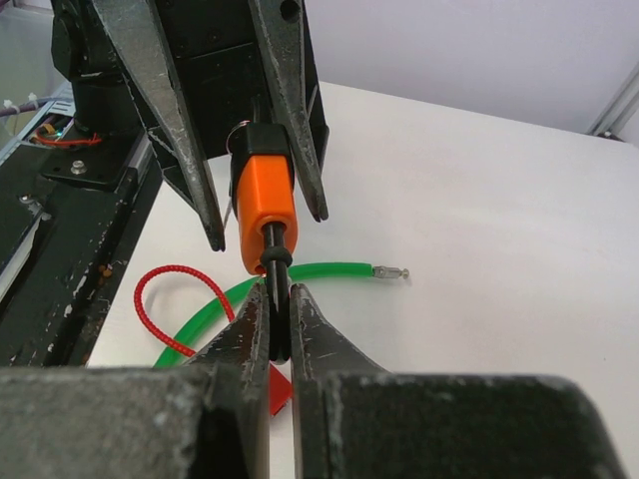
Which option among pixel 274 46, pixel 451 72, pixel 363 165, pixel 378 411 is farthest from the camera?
pixel 451 72

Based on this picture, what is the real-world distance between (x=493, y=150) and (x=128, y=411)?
2.163 feet

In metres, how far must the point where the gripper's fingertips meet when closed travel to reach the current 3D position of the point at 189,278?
0.214

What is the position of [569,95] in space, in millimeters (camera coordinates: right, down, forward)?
(432, -251, 781)

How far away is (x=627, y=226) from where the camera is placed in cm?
55.7

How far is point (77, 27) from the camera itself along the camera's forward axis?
1.119ft

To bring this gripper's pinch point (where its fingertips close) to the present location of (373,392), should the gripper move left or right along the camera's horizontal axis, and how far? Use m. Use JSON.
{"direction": "right", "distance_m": 0.018}

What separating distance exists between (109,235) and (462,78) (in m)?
0.640

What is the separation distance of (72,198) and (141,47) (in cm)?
26.4

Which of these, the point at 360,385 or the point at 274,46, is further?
the point at 274,46

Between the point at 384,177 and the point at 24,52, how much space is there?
497mm

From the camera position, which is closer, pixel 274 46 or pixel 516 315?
pixel 274 46

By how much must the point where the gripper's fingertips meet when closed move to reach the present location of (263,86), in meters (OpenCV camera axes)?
(-0.013, -0.090, 0.051)

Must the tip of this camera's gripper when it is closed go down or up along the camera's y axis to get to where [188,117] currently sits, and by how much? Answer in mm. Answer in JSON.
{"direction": "up", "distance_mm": 64}

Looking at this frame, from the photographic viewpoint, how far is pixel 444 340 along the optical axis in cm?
36.0

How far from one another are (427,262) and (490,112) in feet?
1.620

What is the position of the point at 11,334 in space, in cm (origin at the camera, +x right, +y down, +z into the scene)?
(-20.6, 6.4, 26.8)

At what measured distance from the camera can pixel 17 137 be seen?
409 mm

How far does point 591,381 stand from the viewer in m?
0.366

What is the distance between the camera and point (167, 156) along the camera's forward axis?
0.200 metres

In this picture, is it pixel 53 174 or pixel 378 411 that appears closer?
pixel 378 411

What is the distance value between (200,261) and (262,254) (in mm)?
233

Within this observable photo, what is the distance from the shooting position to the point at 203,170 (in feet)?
0.505

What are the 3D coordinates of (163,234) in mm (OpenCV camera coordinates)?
(-138, -5, 369)

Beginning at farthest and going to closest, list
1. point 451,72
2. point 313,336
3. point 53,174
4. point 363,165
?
point 451,72, point 363,165, point 53,174, point 313,336

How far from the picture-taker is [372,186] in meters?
0.495

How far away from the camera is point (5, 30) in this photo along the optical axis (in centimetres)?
55.7
